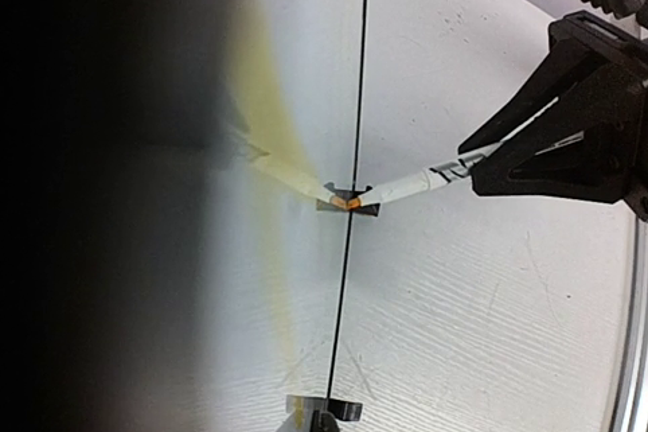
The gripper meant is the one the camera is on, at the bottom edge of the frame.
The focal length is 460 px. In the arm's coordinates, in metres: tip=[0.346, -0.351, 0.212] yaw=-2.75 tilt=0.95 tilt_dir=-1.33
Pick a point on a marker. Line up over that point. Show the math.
Marker: at (468, 159)
Where the gripper would land: (239, 409)
Offset right in the image ≈ 0.079 m
Offset up in the image ≈ 0.096 m
Image right, in the arm's axes = (cos(yaw), sin(yaw)) = (cos(-2.75), sin(-2.75)) = (-0.924, -0.382)
Image up, in the arm's axes = (-sin(yaw), cos(yaw)) = (0.382, -0.924)
Move = offset right * image right + offset up * image up = 0.079 * (-0.924, -0.382) + 0.096 * (0.382, -0.924) = (-0.036, -0.119) m
New position = tip + move = (0.346, -0.351) + (-0.036, -0.119) = (0.310, -0.470) m
Distance to move = sqrt((-0.036)^2 + (-0.119)^2) = 0.124 m
Lined up to begin with (within 0.02 m)? 0.124 >= 0.02, so no
